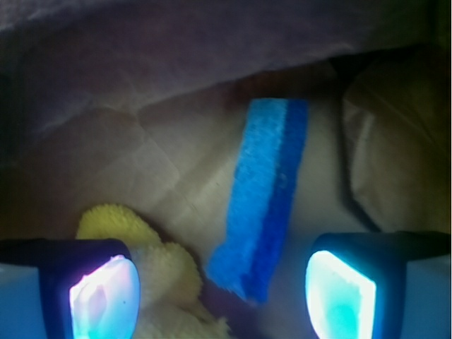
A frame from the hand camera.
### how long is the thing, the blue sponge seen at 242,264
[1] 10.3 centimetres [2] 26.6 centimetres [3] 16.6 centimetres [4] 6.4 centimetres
4

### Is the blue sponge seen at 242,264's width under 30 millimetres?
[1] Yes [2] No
1

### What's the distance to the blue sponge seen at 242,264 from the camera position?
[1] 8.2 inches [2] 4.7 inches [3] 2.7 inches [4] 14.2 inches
3

